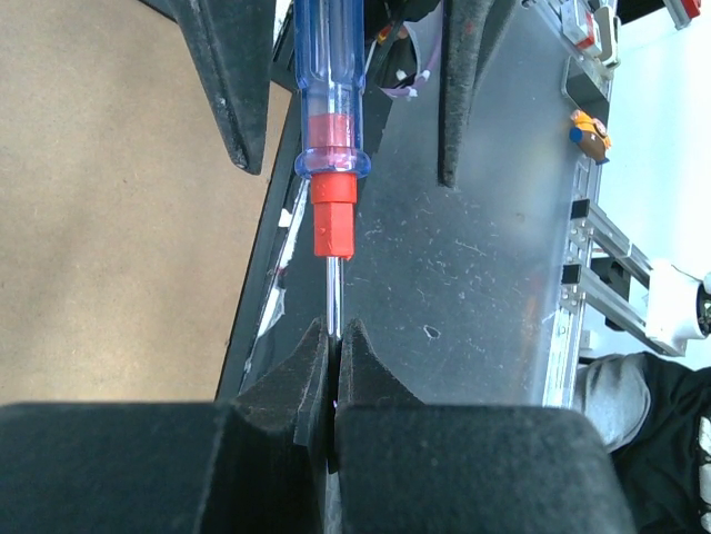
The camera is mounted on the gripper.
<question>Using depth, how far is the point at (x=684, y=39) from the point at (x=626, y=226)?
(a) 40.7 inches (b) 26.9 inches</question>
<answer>(a) 40.7 inches</answer>
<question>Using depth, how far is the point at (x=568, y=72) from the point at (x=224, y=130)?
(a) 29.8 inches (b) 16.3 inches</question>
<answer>(a) 29.8 inches</answer>
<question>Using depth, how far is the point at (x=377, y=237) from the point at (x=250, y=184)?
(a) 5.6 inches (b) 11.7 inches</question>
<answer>(a) 5.6 inches</answer>
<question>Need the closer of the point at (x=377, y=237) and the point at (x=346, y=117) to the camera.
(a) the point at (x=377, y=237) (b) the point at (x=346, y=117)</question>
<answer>(b) the point at (x=346, y=117)</answer>
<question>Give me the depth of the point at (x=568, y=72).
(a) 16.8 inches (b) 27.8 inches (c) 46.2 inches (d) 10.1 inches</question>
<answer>(b) 27.8 inches</answer>
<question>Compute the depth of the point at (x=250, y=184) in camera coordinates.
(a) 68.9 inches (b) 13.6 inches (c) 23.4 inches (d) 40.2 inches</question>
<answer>(b) 13.6 inches</answer>
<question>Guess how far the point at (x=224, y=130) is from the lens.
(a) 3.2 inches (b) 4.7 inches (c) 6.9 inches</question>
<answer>(b) 4.7 inches</answer>
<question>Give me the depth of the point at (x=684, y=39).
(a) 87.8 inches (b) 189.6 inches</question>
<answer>(a) 87.8 inches</answer>
